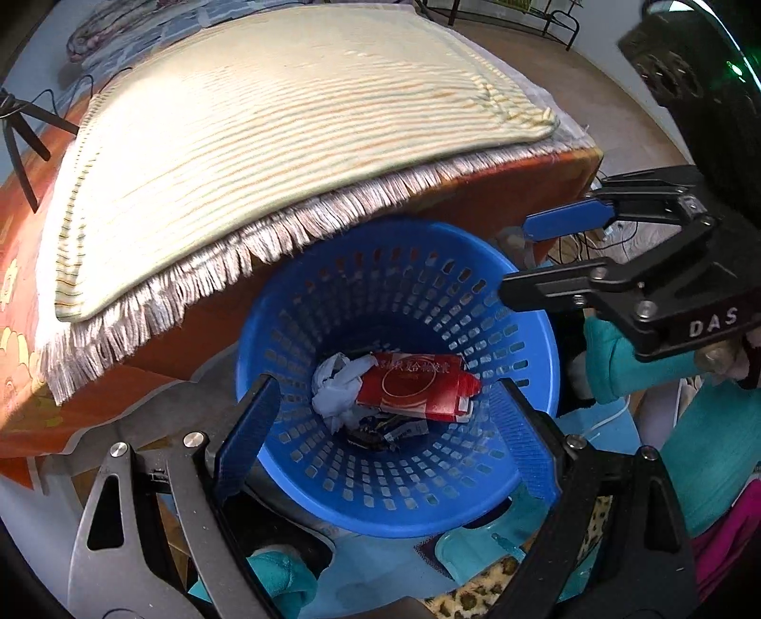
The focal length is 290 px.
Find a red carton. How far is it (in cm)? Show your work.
Position in the image: (432, 387)
Edges: (414, 417), (425, 354)
Size in the image = √((425 - 414)² + (417 - 354)²) = 64 px
Real size ≈ 8.1 cm
Depth = focal length · real size / size in the image = 290 · 8.1 / 64 = 36.7 cm
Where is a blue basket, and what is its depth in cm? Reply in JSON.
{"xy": [389, 284], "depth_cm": 33.2}
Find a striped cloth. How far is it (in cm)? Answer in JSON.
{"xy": [262, 112], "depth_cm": 19.1}
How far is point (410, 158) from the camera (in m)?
0.189
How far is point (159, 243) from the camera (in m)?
0.146
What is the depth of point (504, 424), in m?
0.098
